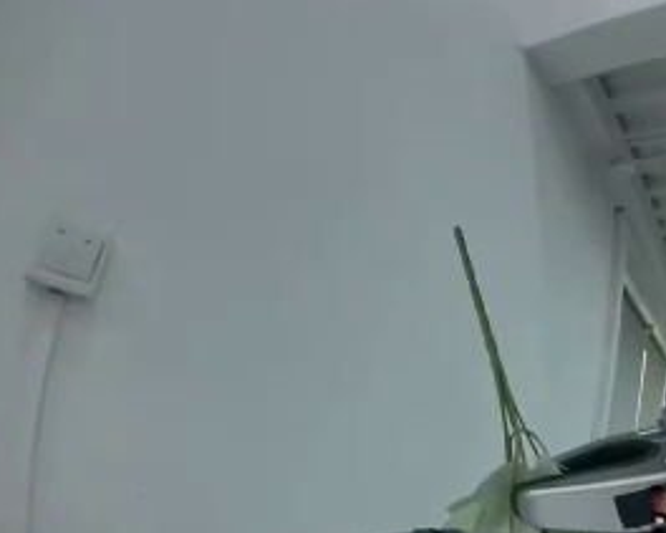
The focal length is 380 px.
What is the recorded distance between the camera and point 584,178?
1437 millimetres

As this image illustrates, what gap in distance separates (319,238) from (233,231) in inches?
5.79

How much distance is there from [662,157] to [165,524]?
90.81 inches

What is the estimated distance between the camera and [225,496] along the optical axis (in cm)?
51.3

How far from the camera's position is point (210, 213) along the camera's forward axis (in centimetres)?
57.2

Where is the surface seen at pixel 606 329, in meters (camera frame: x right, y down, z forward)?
(1.319, 0.262, 1.525)

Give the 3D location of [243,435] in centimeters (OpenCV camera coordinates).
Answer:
(-14.4, 24.8, 54.7)

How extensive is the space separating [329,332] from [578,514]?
1.728 feet

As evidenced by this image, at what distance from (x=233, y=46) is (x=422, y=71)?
0.448m

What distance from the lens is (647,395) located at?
9.077 feet

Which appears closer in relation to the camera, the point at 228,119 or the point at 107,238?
the point at 107,238

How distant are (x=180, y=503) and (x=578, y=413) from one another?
1.514m

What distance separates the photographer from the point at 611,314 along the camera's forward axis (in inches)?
60.95

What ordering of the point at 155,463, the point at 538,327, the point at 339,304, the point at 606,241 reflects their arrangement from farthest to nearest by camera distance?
the point at 606,241 > the point at 538,327 > the point at 339,304 > the point at 155,463

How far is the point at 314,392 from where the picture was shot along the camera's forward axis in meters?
0.622

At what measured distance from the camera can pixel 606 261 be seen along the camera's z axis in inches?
62.23

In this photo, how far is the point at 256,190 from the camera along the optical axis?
61.4 cm

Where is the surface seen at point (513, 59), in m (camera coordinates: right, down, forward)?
(0.546, -0.708, 1.128)

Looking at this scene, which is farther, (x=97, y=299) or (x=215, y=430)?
(x=215, y=430)

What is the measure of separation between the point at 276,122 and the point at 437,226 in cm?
40.3

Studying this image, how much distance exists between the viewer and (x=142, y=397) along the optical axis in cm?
48.3

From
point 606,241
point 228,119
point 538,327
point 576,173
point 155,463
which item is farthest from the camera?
point 606,241

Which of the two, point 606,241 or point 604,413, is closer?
point 604,413
